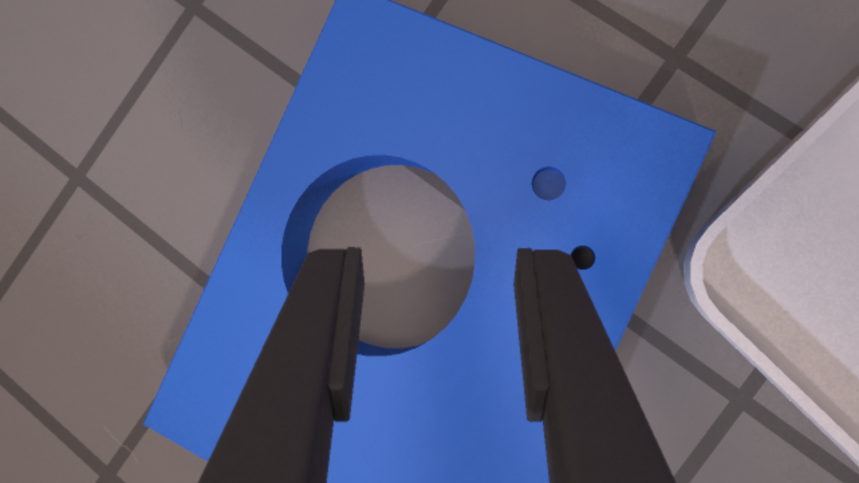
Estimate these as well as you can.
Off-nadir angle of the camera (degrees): 12 deg
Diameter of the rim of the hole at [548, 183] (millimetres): 7 mm
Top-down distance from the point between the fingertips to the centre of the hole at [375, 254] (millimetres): 25 mm
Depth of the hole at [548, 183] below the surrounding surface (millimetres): 5 mm
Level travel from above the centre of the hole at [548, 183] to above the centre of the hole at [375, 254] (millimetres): 42 mm
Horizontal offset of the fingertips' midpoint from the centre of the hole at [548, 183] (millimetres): 22 mm
